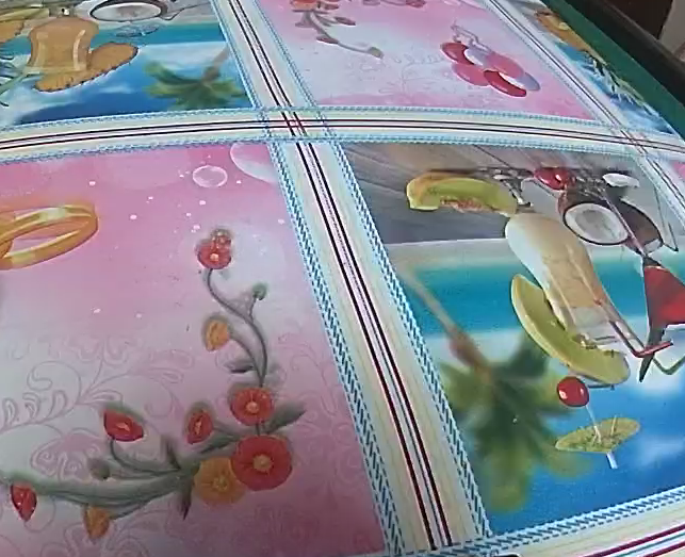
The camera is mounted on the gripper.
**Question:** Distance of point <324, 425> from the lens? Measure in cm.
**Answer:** 13.3 cm

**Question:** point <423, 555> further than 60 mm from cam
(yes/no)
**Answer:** Yes

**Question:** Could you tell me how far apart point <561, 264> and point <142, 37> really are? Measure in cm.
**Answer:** 17.7 cm

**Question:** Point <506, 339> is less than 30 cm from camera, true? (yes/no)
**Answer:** Yes

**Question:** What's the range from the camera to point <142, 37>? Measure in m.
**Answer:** 0.242 m

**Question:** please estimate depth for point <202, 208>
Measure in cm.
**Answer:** 17.2 cm

